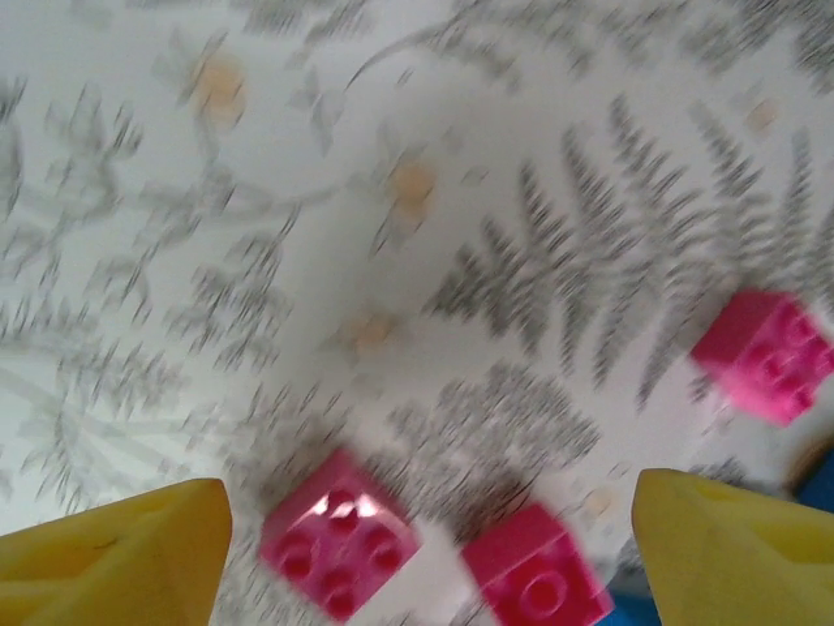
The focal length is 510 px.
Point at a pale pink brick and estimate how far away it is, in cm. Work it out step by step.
Pixel: (339, 535)
Edge pixels: (293, 492), (385, 584)
Apparent size = sqrt((385 - 293)^2 + (584 - 492)^2) = 130 px
True size: about 3.5 cm
Distance from the camera = focal length * true size / apparent size = 510 * 3.5 / 130 = 13.7 cm
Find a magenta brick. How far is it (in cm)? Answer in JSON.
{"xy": [537, 581], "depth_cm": 14.4}
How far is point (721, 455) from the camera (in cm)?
18.1
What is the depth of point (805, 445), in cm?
18.8
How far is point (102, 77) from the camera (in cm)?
12.9
